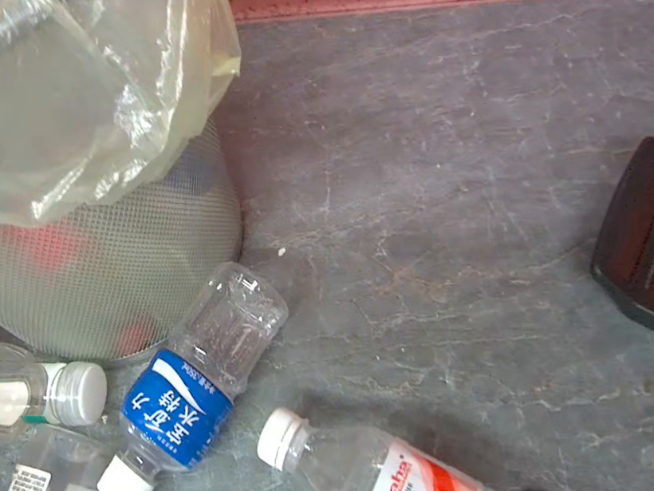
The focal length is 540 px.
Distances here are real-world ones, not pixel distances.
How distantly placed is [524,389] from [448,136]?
208 millimetres

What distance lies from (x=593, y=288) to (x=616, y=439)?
0.312 ft

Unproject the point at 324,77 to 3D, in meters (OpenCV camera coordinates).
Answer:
(-0.007, -0.158, 0.539)

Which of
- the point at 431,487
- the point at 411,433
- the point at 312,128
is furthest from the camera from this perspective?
the point at 312,128

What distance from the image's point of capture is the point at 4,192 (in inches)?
7.49

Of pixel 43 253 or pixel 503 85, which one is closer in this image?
pixel 43 253

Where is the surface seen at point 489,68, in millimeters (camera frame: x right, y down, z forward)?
(146, -156, 523)

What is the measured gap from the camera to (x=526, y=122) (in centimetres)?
48.8

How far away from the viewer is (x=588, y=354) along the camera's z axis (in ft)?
1.27

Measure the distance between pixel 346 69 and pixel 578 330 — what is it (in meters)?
0.30

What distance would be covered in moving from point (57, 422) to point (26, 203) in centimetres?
21.5

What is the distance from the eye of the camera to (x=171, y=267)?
0.35 meters

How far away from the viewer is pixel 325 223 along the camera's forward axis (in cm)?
45.6

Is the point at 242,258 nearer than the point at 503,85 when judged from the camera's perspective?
Yes

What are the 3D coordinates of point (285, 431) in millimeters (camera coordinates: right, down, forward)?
(-28, 104, 330)

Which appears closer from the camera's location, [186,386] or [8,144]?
[8,144]

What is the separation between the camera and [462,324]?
15.95 inches

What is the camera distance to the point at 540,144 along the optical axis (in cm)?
47.5

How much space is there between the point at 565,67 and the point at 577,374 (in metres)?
0.27

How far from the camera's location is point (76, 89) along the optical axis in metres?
0.19

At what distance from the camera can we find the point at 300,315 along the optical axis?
42.0cm

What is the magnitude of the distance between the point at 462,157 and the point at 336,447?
262mm

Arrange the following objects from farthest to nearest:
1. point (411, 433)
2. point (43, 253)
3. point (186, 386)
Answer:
point (411, 433)
point (186, 386)
point (43, 253)
